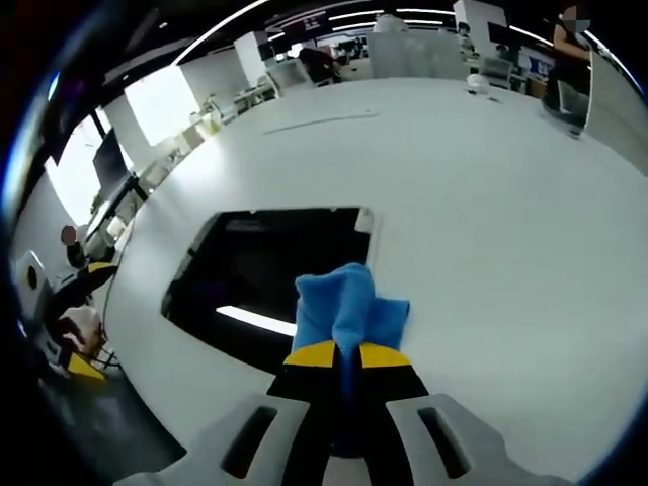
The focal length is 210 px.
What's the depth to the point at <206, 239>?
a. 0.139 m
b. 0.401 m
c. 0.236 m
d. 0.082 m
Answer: c
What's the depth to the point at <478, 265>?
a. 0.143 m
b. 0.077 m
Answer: a
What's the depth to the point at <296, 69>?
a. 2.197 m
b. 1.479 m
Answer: b
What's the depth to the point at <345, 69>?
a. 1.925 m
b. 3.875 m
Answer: a
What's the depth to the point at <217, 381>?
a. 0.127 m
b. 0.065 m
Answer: a
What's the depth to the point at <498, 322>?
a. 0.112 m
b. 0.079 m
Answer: a
